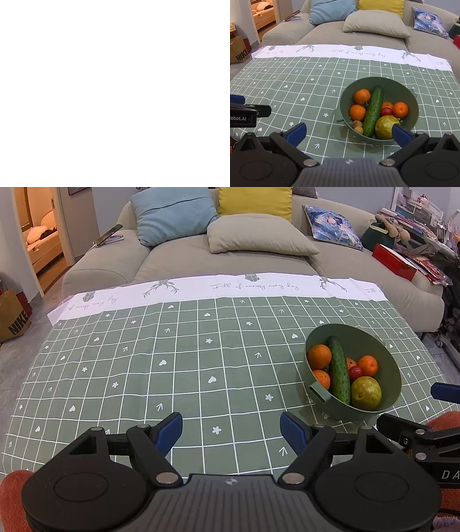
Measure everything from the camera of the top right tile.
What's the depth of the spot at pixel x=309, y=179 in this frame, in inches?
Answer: about 1.8 in
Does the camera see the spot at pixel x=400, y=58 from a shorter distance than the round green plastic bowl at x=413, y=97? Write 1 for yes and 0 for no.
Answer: 0
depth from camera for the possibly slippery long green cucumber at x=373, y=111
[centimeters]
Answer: about 32.9 cm
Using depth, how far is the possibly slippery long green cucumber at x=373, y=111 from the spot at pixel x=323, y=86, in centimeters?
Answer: about 21.5 cm
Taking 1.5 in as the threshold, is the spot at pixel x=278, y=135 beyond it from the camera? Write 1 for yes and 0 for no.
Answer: 1
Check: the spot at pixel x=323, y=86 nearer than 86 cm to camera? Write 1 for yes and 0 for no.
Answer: 1
